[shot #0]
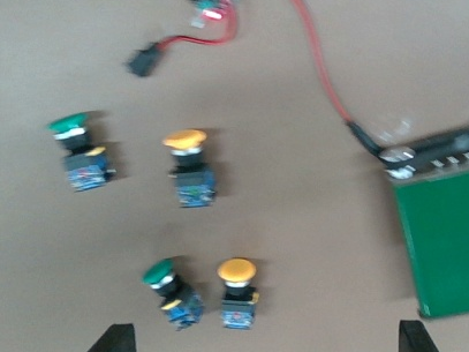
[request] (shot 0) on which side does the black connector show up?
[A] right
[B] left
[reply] [B]
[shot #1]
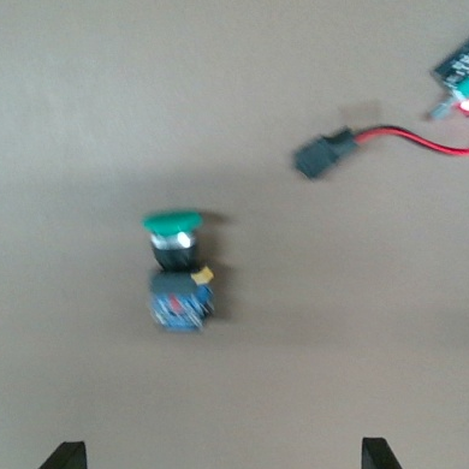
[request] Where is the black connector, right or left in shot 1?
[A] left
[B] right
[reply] [B]
